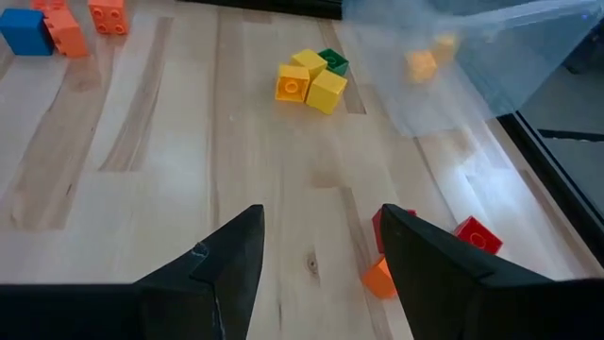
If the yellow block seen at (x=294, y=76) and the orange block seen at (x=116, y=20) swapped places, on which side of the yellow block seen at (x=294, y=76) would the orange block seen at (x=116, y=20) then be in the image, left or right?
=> right
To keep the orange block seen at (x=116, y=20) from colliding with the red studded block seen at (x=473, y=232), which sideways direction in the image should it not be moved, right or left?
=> right
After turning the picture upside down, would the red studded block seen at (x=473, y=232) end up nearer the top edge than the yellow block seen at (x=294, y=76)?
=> yes
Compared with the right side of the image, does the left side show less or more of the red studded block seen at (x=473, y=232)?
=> less
